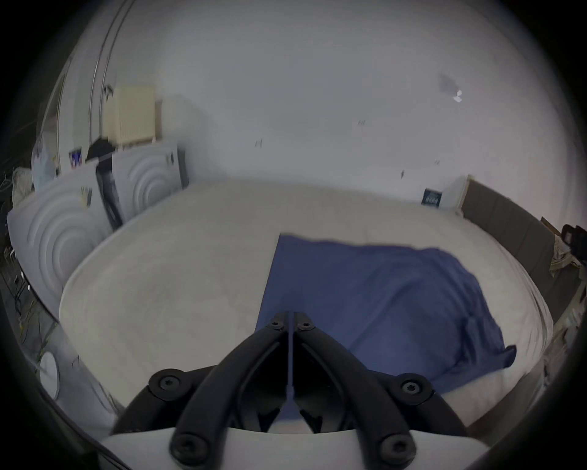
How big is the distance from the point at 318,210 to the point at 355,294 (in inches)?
17.17

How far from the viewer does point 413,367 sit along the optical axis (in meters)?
0.20

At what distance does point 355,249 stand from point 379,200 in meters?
0.61

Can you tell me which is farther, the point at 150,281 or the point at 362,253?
the point at 362,253

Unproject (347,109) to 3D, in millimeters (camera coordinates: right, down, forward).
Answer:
(323, -767, 841)

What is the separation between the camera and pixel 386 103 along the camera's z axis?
774 millimetres

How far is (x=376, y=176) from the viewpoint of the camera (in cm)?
102.9

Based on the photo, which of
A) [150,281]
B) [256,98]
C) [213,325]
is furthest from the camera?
[256,98]

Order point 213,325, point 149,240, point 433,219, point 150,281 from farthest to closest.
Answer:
point 433,219, point 149,240, point 150,281, point 213,325

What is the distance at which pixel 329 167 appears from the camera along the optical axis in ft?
3.44

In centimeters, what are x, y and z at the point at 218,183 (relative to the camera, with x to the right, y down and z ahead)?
(-47.1, -32.8, 99.6)

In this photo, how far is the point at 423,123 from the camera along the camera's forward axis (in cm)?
77.9

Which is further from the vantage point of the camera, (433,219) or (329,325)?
(433,219)

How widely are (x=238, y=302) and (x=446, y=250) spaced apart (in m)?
0.74

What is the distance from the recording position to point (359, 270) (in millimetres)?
417

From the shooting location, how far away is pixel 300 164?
41.77 inches

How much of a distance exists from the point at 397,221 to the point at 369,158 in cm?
51.3

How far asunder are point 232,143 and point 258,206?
26.20 inches

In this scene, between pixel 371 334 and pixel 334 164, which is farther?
pixel 334 164

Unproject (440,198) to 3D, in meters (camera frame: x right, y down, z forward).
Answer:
(1.126, -0.287, 1.008)

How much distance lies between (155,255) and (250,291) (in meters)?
0.32

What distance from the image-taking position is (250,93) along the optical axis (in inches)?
33.29

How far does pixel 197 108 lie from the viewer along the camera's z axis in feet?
2.97
